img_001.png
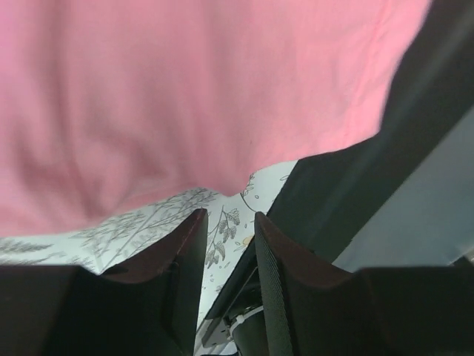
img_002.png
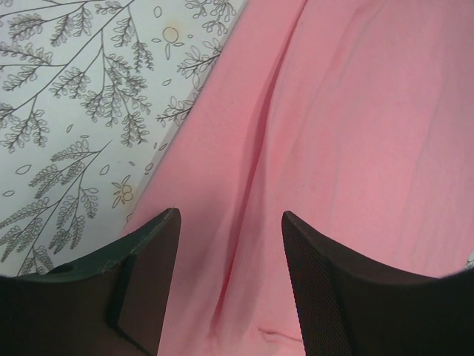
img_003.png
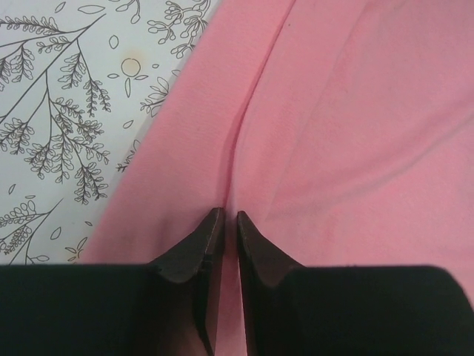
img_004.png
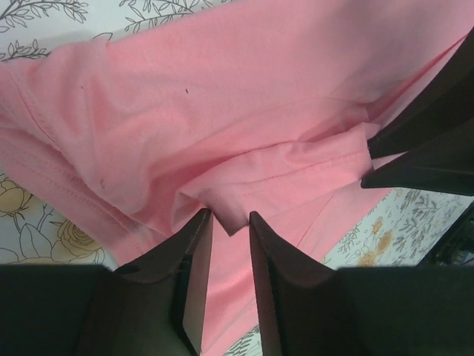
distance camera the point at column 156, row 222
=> About 16.6 cm.
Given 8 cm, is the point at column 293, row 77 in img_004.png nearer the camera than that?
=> nope
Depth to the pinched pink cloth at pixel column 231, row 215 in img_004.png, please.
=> The camera is 15.5 cm from the pinched pink cloth at pixel column 231, row 215 in img_004.png.
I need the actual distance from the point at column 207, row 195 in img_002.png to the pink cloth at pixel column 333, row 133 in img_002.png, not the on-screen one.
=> Roughly 11.1 cm in a straight line.
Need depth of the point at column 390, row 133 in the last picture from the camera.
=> 21.1 cm from the camera.
